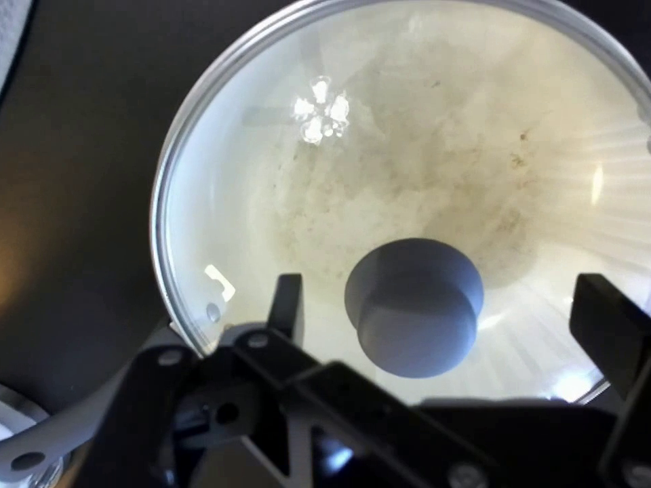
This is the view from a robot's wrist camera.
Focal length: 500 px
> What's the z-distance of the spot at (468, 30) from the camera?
I'd estimate 9.6 inches.
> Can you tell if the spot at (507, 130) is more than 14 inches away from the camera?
no
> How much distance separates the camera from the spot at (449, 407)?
3.7 inches or so.
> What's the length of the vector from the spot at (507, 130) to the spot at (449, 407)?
Roughly 9.1 inches in a straight line.
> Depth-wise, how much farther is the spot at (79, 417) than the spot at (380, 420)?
by 9.1 inches
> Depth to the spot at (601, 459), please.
Around 3.0 inches.
